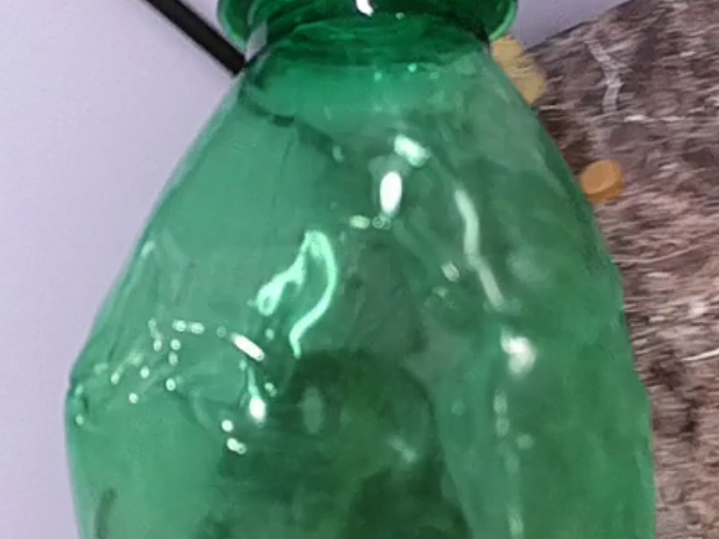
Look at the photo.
Are the camera and the point at (680, 339) more than 53 cm apart?
No
Estimate the real-world distance between the point at (680, 339) and the point at (644, 18).
41.4 cm
between the point at (710, 502) and the point at (49, 160) which is further from camera
The point at (49, 160)
Which of these is closer to the viewer: the point at (0, 201) or the point at (99, 188)?
The point at (0, 201)
Estimate the distance from the camera to the point at (644, 18).
60.2 cm
How far does the point at (11, 142) lie from the point of view of this shot?
64.4 cm
Tell me how far it is between the point at (0, 201) and the point at (99, 188).
13.2 cm
In the actual world, the point at (710, 502) is how far from the point at (49, 160)?
74.1 cm
